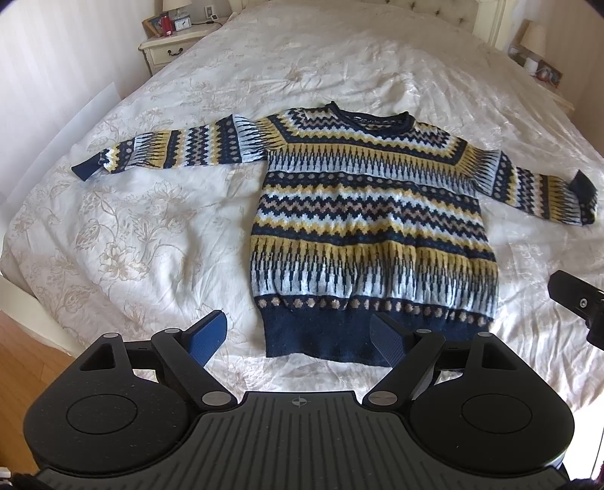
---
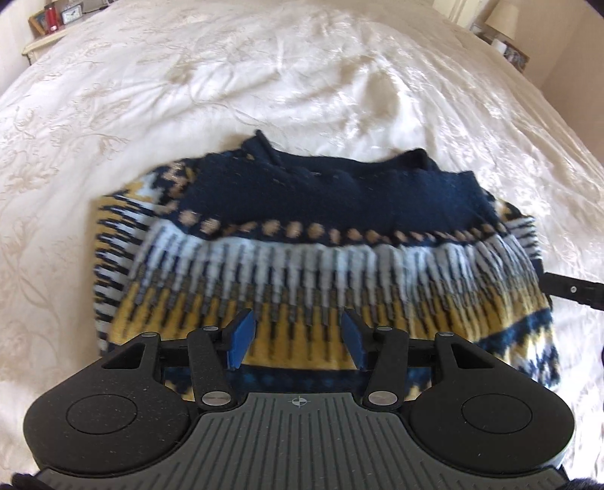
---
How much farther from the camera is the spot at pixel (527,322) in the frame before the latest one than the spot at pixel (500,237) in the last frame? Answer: 9 cm
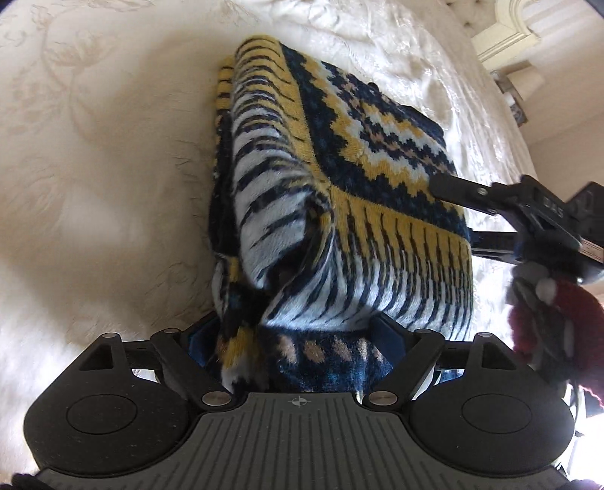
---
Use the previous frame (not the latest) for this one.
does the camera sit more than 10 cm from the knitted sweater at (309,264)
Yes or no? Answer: Yes
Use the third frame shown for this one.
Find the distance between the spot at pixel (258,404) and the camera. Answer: 6 cm
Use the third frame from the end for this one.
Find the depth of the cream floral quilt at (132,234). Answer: 39 cm
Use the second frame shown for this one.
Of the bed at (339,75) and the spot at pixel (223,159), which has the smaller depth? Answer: The spot at pixel (223,159)
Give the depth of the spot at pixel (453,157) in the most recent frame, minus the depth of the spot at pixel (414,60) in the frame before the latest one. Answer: -22 cm
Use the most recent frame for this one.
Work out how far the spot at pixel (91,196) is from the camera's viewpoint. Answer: 9 cm
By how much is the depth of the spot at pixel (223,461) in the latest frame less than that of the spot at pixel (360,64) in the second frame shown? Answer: 37 cm
